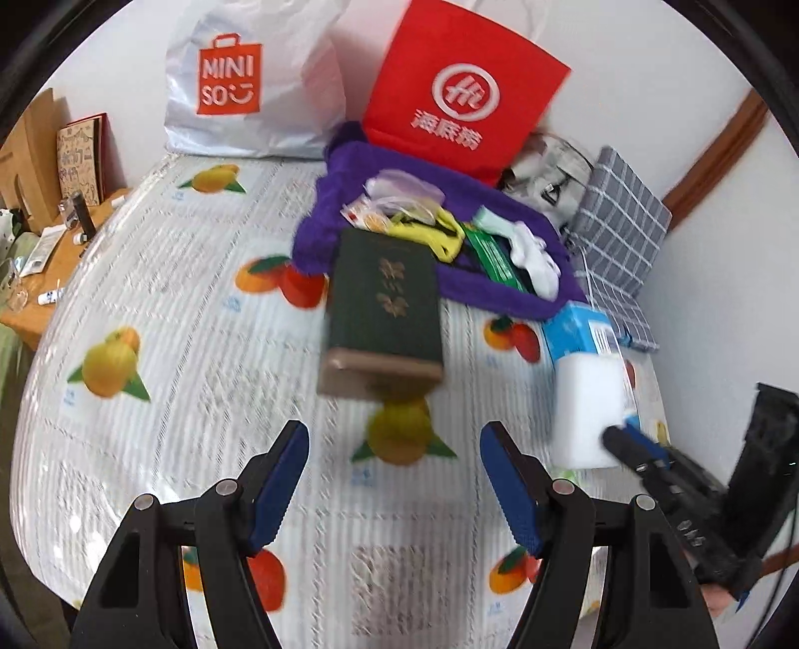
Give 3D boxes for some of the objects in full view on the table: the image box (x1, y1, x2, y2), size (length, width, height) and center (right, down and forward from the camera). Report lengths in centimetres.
- dark green box: [318, 228, 443, 400], [11.5, 7.6, 6.3], [-1.9, -0.3, 23.2] cm

